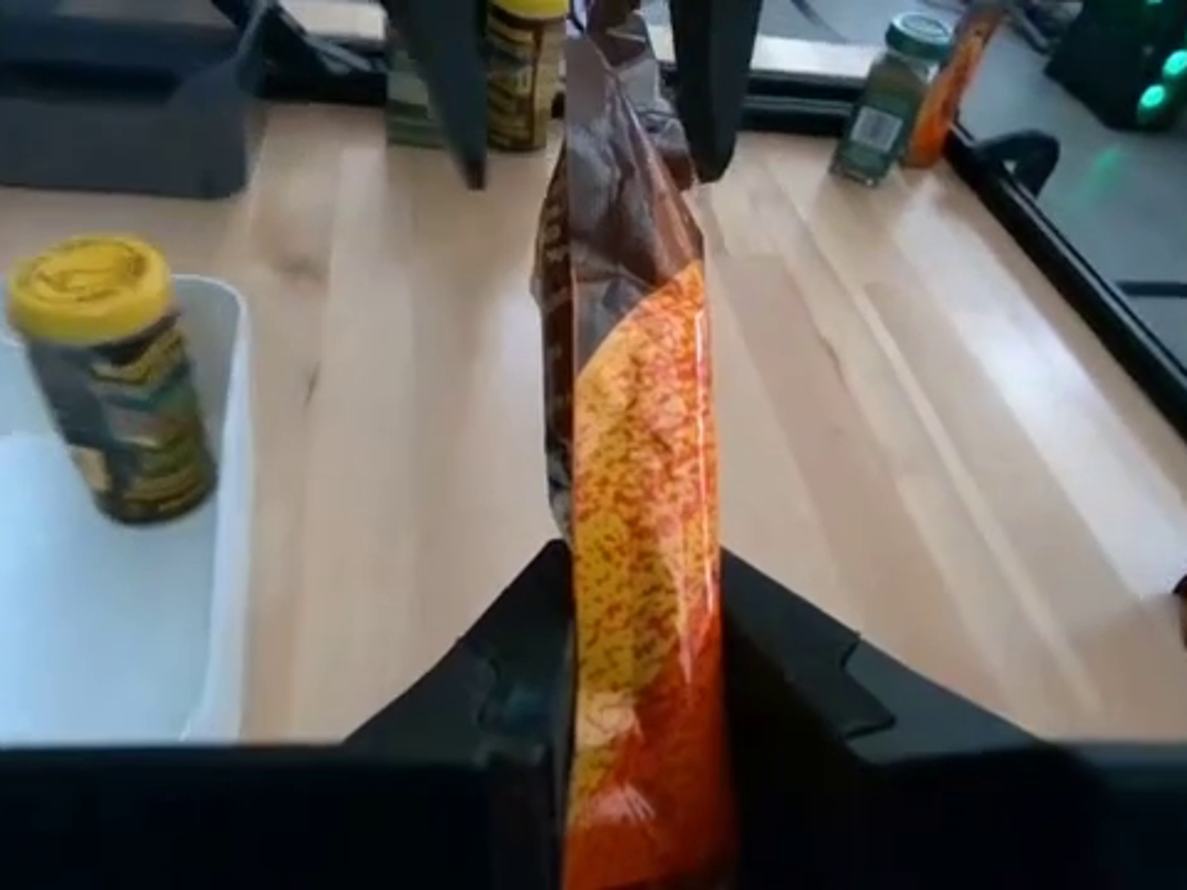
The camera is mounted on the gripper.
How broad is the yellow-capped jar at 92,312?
The yellow-capped jar at 92,312: about 0.049m.
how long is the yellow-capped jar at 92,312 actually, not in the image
Probably 0.114m.
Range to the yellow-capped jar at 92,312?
Looks like 0.253m.
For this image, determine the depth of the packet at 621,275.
Somewhere near 0.094m.
